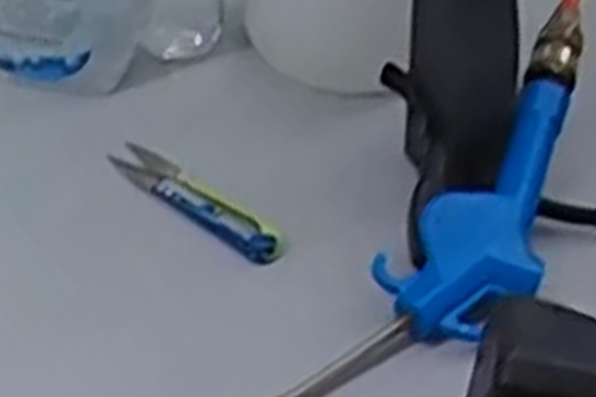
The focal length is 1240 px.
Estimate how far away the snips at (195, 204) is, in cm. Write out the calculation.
Endpoints: (111, 154), (276, 261)
Actual size ≈ 9.1 cm
Size in pixels = √((276 − 111)² + (261 − 154)²) = 197 px
Depth = focal length × actual size / size in pixels = 1240 × 9.1 / 197 = 57.3 cm
